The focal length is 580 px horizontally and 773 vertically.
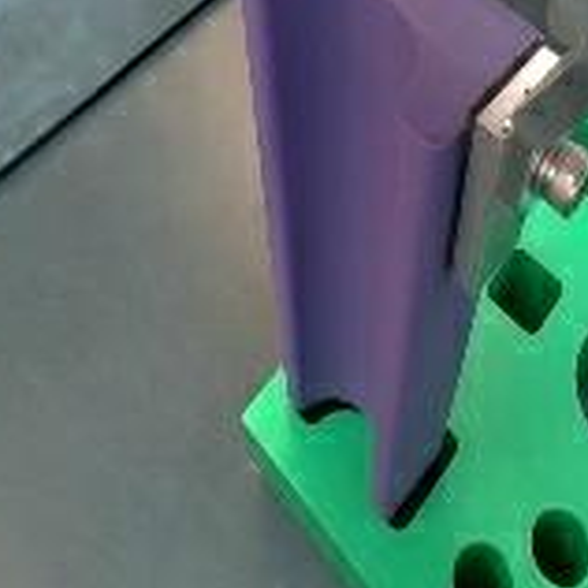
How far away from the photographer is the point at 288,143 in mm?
147

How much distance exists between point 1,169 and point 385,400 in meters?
0.33

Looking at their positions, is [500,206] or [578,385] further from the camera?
[578,385]

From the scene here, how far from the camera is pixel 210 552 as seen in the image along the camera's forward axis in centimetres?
27.9

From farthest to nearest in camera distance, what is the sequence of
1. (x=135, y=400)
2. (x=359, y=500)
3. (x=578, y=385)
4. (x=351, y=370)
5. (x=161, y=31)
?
(x=161, y=31), (x=135, y=400), (x=578, y=385), (x=359, y=500), (x=351, y=370)

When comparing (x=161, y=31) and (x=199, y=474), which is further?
(x=161, y=31)

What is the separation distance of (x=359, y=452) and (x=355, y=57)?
14.0 centimetres

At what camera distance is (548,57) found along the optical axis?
101 mm

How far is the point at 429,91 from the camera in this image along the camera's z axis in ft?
0.34

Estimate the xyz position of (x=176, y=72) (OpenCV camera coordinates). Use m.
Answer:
(-0.083, -0.120, 0.423)

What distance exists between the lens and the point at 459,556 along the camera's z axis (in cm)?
21.6

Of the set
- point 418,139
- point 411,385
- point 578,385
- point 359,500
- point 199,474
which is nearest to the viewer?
point 418,139

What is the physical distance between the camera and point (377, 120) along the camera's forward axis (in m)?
0.13

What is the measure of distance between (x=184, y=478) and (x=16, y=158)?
212mm

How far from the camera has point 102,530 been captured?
0.29m

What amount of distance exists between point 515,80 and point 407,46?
0.90 inches

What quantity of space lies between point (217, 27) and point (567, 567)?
0.36 m

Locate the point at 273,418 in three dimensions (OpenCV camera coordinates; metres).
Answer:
(-0.008, 0.039, 0.248)

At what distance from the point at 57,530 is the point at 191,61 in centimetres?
25.3

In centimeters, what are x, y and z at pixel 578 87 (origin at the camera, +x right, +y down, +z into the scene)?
(4.8, -2.6, 9.3)

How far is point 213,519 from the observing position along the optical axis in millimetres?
286

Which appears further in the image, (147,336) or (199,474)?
(147,336)

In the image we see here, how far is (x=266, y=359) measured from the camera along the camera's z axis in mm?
317
